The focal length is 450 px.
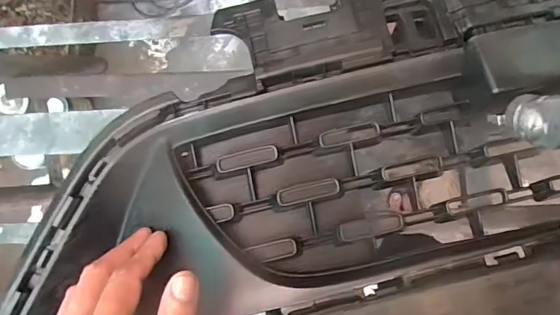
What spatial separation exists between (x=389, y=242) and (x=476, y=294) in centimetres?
7.0

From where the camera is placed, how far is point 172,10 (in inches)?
49.12

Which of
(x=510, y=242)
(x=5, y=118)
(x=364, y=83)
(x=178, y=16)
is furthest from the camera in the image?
(x=178, y=16)

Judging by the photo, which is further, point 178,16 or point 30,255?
point 178,16

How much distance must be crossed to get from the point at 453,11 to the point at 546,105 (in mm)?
116

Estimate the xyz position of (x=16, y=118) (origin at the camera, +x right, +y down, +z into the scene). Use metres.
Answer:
(-0.319, -0.049, 0.561)

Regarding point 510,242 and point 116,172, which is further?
point 116,172

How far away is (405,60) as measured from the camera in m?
0.343

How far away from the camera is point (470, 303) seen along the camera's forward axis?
28.7 cm

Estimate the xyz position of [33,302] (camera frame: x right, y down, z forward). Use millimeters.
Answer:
(-178, 104, 343)

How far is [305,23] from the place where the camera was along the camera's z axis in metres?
0.351

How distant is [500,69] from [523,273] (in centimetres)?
14.4

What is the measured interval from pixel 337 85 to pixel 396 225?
0.116 m

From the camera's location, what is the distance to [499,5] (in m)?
0.345

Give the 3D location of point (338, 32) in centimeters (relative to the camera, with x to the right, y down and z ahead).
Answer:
(4.6, -9.9, 34.8)

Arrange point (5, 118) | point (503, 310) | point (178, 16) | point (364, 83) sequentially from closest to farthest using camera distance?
1. point (503, 310)
2. point (364, 83)
3. point (5, 118)
4. point (178, 16)

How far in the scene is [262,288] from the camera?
320mm

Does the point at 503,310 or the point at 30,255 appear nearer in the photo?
the point at 503,310

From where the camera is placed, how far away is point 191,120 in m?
0.343

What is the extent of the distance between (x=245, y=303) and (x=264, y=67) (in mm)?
171

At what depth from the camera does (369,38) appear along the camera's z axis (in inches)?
13.50

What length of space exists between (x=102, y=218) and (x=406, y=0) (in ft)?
0.966

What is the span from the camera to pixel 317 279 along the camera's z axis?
326mm
